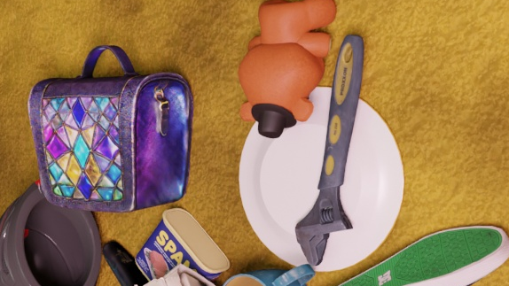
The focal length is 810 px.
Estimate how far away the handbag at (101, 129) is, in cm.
112.9
